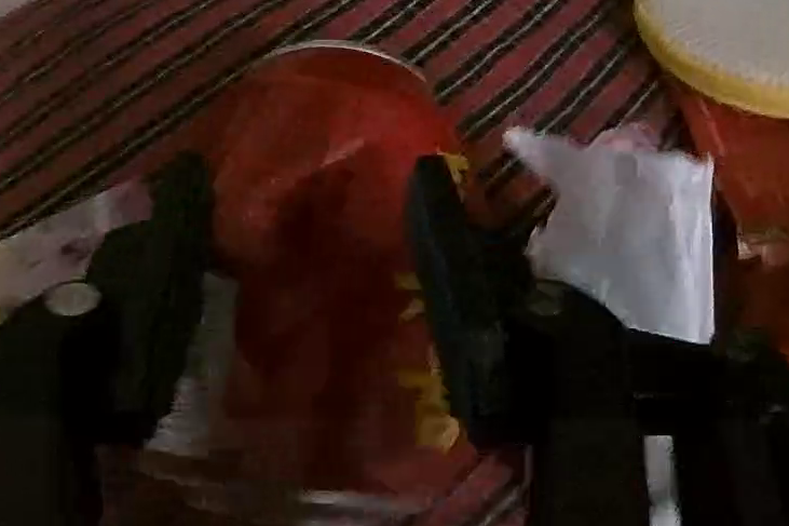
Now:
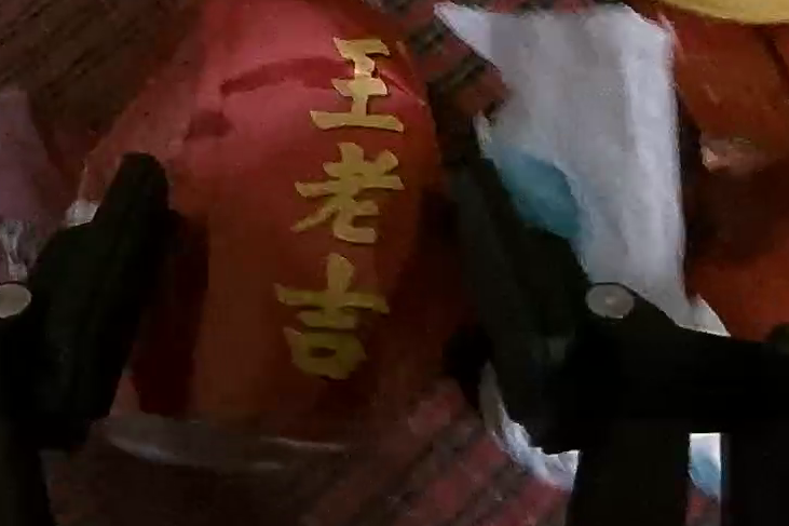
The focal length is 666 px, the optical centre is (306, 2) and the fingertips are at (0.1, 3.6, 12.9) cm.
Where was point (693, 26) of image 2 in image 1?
[730, 119]
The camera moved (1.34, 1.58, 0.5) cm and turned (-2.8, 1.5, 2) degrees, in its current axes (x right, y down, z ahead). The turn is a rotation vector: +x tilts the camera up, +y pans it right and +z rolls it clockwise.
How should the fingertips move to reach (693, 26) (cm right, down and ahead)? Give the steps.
In image 1: (730, 119)
Lens distortion: too large to triangulate
Estimated depth ≈ 17.1 cm
Right of the camera ≈ 11.3 cm
Down from the camera ≈ 0.7 cm
Offset = (right, down, depth) - fingertips = (11.3, 0.7, 17.1) - (0.1, 3.6, 12.9) = (11.2, -2.9, 4.2) cm
Is that point where the fingertips would close? no
